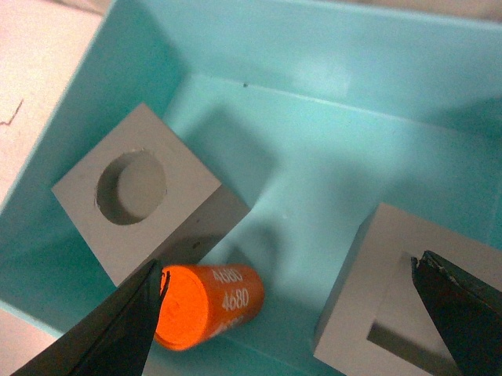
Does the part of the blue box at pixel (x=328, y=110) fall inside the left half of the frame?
no

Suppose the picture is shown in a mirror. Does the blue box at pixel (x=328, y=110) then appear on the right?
no

